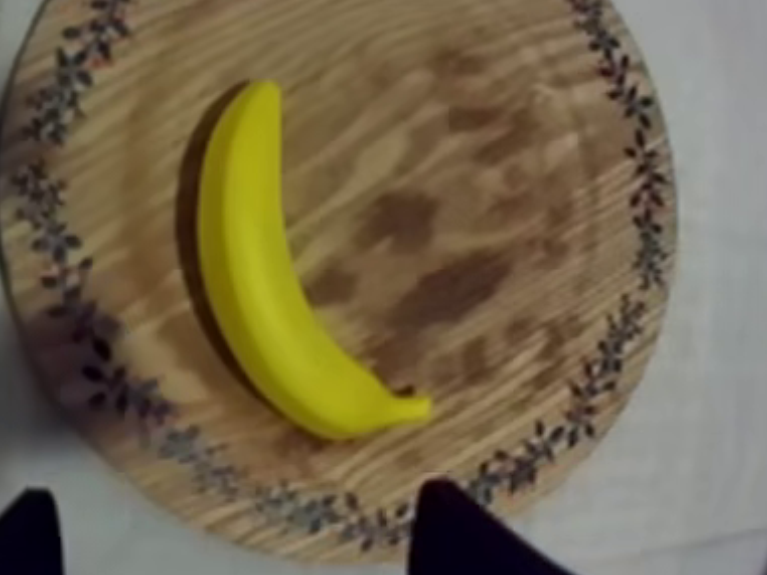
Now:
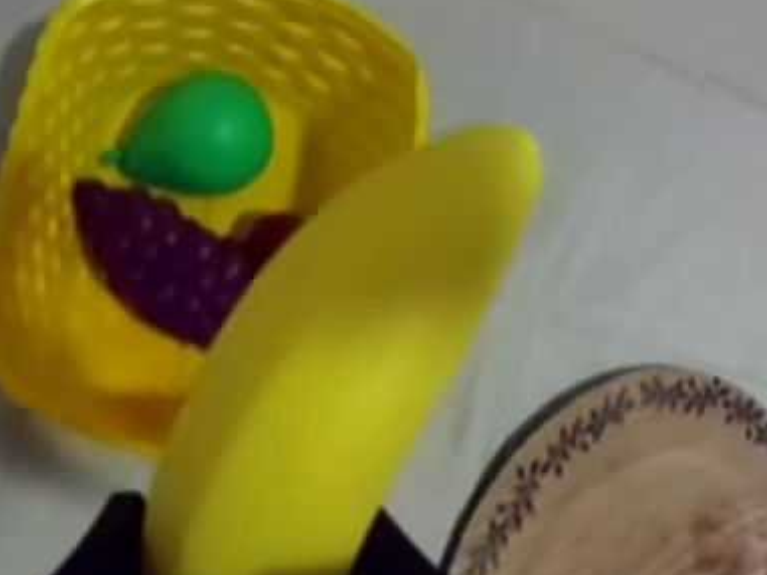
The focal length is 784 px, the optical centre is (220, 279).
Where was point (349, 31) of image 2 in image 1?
out of view
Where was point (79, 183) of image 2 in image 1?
out of view
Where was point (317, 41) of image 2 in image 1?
out of view
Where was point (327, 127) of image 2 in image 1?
out of view
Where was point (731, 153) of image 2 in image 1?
out of view
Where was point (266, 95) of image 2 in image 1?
out of view
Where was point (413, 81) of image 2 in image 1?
out of view
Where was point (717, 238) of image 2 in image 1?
out of view
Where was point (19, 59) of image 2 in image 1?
out of view
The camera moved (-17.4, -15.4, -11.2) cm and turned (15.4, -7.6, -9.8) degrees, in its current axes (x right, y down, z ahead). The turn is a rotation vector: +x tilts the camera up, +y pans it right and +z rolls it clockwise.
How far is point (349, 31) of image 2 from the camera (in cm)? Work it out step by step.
In image 1: out of view, so can't triangulate
Depth: about 38.9 cm
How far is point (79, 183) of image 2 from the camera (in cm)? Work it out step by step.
In image 1: out of view, so can't triangulate
Depth: about 42.3 cm
